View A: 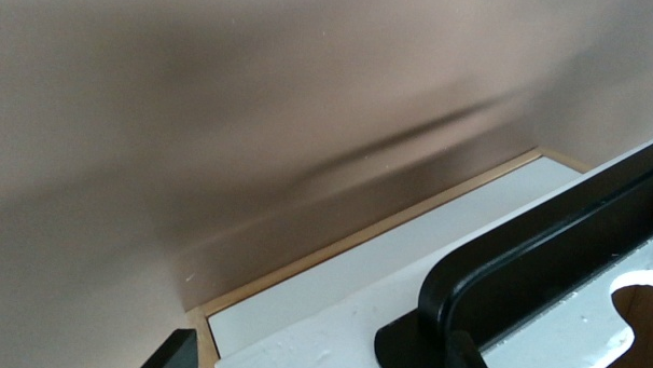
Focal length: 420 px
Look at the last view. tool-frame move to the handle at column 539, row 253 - 92 millimetres to the right, 30 millimetres up, 17 millimetres forward
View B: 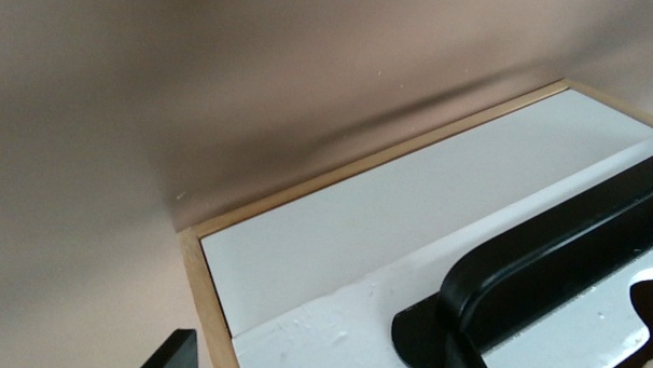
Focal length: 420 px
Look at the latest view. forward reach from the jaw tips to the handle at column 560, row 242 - 9 millimetres
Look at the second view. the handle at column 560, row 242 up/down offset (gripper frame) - 37 millimetres up
